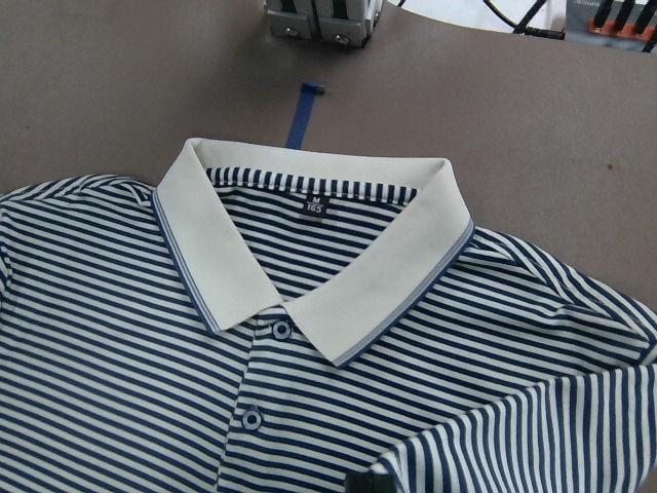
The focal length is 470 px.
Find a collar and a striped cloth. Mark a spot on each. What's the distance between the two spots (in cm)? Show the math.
Collar: at (343, 315), depth ~ 26.4 cm
Striped cloth: at (509, 382), depth ~ 25.2 cm
Gap across the image ~ 9.4 cm
Depth gap = 26.4 - 25.2 = 1.2 cm
Total distance = sqrt(gap across the image**2 + depth gap**2) = sqrt(9.4**2 + 1.2**2) = 9.5 cm
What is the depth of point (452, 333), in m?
0.26
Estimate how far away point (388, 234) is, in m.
0.27
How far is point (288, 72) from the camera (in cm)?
31.2
